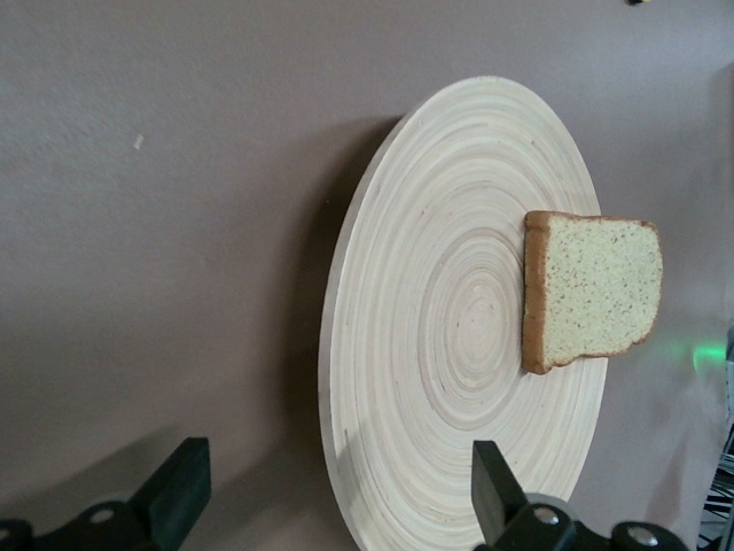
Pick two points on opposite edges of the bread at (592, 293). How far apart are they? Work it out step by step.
True size: about 10.5 cm
Opposite edges: (591, 357), (594, 217)
Size in pixels = sqrt((594 - 591)^2 + (357 - 217)^2) = 140 px
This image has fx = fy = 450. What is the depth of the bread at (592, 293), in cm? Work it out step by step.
Distance = focal length * true size / size in pixels = 450 * 10.5 / 140 = 33.8 cm
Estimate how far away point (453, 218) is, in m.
0.260
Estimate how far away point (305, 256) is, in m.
0.212
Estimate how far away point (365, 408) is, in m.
0.199
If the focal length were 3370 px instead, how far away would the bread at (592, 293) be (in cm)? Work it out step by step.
Distance = focal length * true size / size in pixels = 3370 * 10.5 / 140 = 252.8 cm
